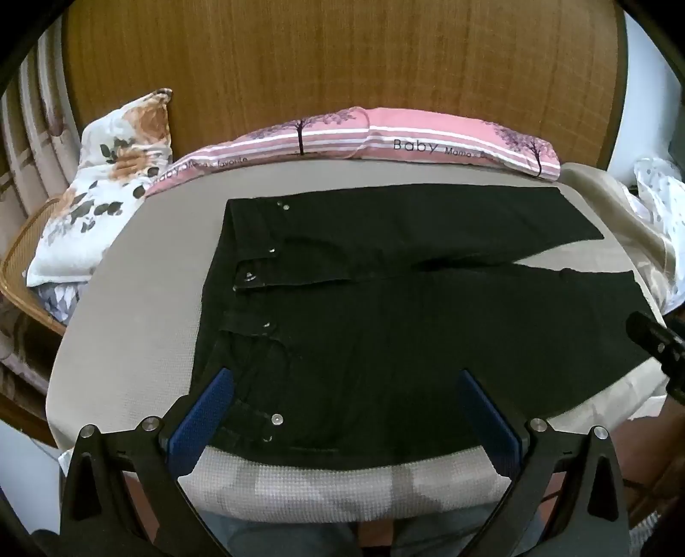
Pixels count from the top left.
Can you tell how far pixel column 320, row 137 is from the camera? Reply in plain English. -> From the lens, pixel column 320, row 137 is about 19 in away.
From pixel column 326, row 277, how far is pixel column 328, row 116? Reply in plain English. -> The estimated distance from pixel column 328, row 116 to pixel column 326, row 277 is 16 in.
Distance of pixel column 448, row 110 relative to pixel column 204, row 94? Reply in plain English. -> The distance separating pixel column 204, row 94 and pixel column 448, row 110 is roughly 27 in.
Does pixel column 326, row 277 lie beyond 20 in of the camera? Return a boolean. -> False
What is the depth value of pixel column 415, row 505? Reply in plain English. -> In camera coordinates, pixel column 415, row 505 has a depth of 6 in.
